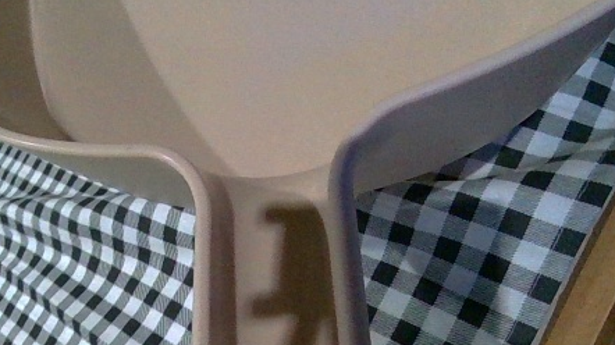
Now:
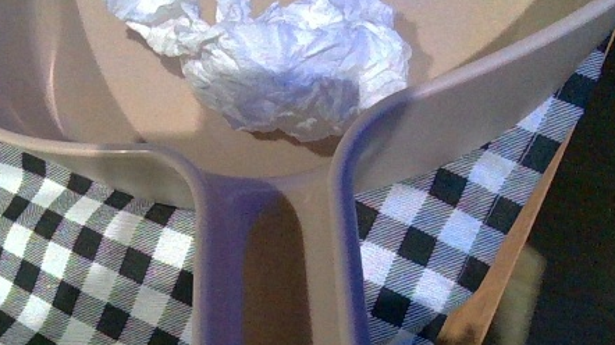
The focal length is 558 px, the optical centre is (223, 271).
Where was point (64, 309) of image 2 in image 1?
out of view
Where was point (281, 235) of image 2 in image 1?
moved
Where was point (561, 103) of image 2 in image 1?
[586, 206]
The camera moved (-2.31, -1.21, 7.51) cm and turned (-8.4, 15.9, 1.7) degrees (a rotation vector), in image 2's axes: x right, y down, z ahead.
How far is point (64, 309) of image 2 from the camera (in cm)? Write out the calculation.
In image 1: out of view, so can't triangulate
Depth ≈ 19.5 cm
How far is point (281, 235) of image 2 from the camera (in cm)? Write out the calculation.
In image 1: it moved, so can't triangulate
Depth ≈ 10.4 cm
